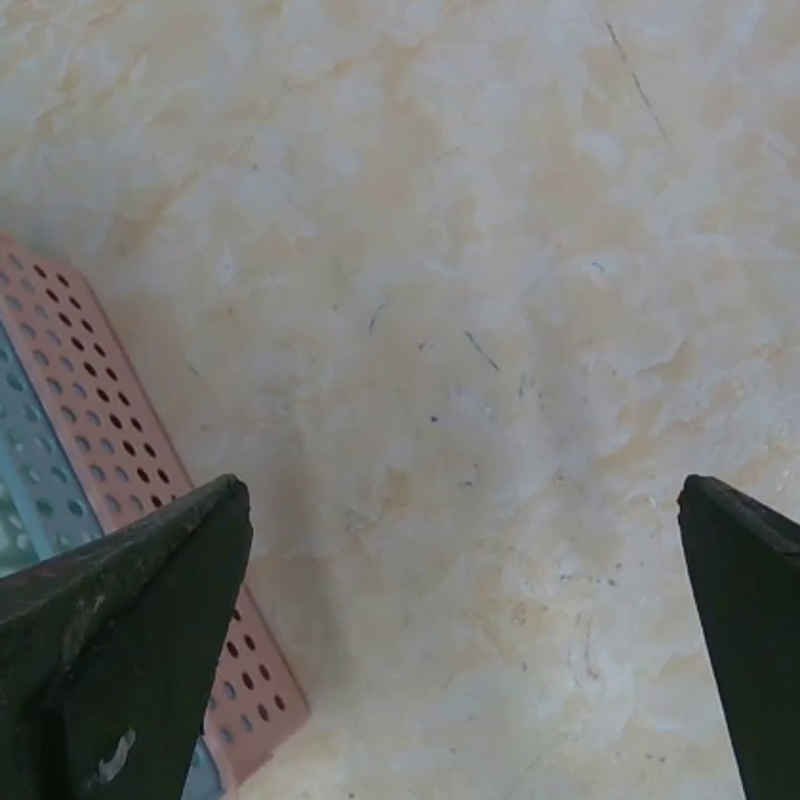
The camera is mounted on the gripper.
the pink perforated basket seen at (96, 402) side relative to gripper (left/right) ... left
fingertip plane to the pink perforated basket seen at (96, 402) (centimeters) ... 13.1
